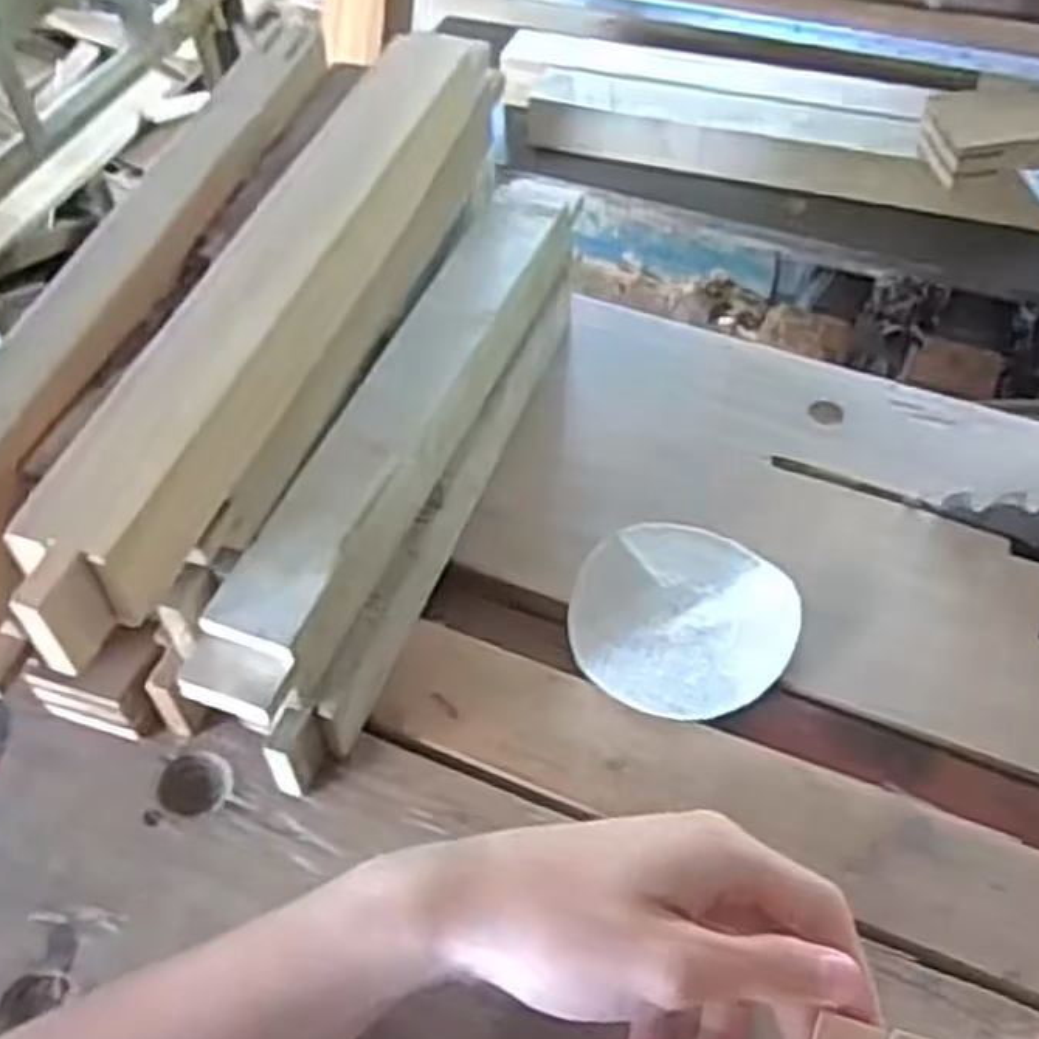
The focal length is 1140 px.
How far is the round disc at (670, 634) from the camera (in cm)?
47.3
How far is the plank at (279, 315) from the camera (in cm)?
41.6
